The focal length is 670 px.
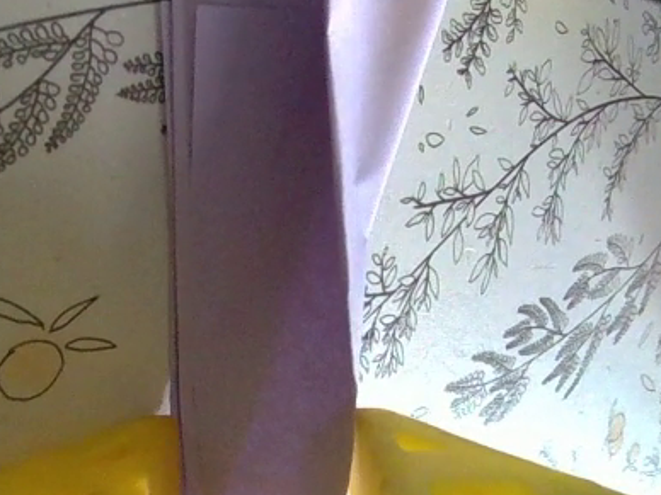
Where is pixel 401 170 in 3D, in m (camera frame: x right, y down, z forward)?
(0.013, -0.014, 0.124)

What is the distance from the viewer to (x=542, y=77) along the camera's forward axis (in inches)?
5.98

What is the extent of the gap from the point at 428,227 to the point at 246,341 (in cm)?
5.0

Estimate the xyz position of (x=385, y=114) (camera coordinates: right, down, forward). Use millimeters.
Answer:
(9, -23, 117)

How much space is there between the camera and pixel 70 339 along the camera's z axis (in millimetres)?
84

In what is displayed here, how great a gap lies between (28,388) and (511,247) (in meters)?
0.109

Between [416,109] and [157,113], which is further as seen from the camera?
[416,109]

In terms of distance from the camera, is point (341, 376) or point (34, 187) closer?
point (34, 187)

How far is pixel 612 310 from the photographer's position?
19.9 cm

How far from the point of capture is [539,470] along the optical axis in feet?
0.252

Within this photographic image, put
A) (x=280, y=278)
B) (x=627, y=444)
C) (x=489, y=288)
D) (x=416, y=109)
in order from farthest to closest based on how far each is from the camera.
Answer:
(x=627, y=444)
(x=489, y=288)
(x=416, y=109)
(x=280, y=278)

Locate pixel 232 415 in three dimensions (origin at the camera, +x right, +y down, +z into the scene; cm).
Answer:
(-1.5, 2.5, 10.0)

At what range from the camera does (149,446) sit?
0.080m

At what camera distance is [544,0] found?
14.7 cm

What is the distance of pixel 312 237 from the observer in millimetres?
98

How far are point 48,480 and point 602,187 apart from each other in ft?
0.507

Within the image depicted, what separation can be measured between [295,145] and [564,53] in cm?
8.9

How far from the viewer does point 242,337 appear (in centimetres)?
9.8

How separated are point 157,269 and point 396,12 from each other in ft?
0.186

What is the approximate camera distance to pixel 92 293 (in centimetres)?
8.5

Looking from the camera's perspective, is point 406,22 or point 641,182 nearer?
point 406,22

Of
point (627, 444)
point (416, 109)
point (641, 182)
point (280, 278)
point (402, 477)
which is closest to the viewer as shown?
point (402, 477)
